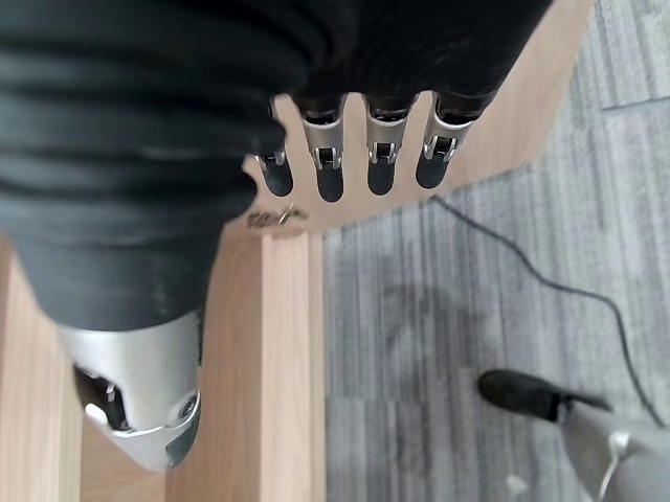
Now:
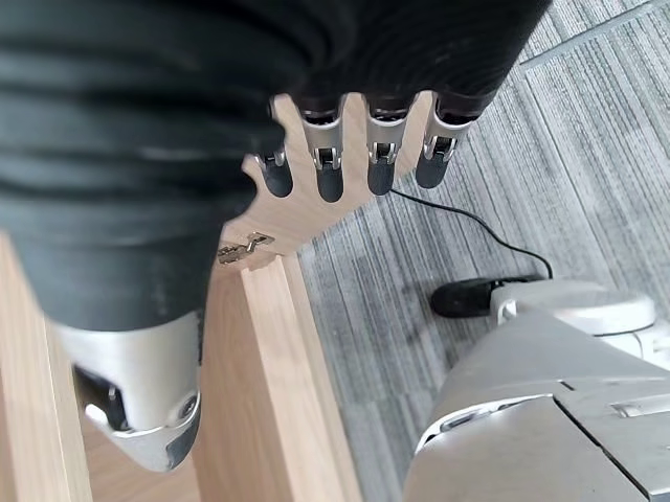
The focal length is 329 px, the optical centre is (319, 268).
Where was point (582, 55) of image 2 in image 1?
[666, 120]
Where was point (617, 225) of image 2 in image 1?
[653, 298]
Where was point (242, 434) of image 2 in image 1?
[224, 398]
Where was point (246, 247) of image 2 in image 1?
[278, 217]
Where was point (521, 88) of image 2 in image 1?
[596, 134]
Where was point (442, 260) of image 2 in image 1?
[469, 282]
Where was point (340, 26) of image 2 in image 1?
on the gripper
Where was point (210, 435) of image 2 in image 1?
hidden
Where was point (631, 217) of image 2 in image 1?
[667, 291]
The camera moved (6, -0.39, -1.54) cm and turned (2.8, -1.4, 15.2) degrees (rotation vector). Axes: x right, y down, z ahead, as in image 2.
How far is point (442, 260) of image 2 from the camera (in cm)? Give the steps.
Same point in image 1: (469, 282)
Lens distortion: small
With the camera's turn undone = (469, 282) rotated by (-2.8, 1.4, -15.2) degrees = (479, 257)
Disparity in x = 479 - 442 = 37 px
Pixels from centre = 479 - 319 = 160 px
Depth = (focal length * move right - pixels from centre * move ahead) / disparity = (329 * 6 - 160 * (-1.54)) / 37 = (1974 - (-246.4)) / 37 = 2220.4 / 37 = 60.0 cm
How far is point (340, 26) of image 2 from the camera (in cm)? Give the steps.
Same point in image 1: it moves with the camera, so can't triangulate
Estimated depth ~ 5.4 cm
